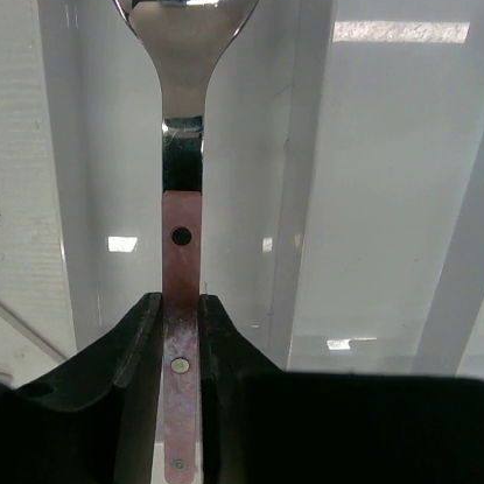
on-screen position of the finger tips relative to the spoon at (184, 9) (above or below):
below
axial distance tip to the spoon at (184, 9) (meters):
0.04
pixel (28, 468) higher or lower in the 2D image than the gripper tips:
lower
